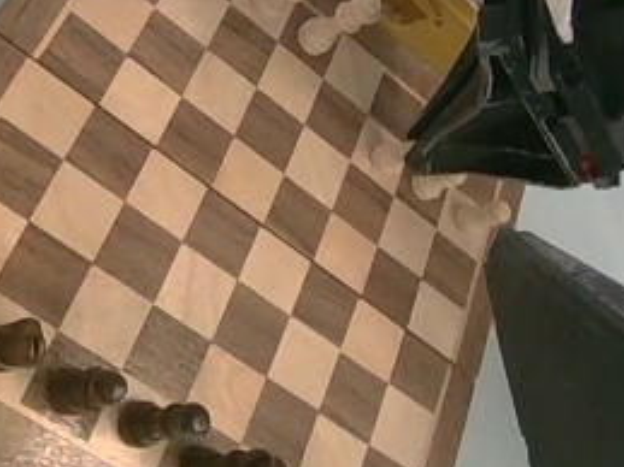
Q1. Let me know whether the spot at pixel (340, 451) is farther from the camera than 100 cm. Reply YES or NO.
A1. NO.

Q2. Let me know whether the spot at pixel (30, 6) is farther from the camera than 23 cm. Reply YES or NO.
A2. YES.

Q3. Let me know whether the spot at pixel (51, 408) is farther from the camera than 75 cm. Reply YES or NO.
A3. NO.

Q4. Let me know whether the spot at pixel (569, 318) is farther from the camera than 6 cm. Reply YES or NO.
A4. YES.

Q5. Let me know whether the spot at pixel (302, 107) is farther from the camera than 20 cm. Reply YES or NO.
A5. YES.

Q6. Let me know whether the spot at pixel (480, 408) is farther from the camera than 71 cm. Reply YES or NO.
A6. NO.

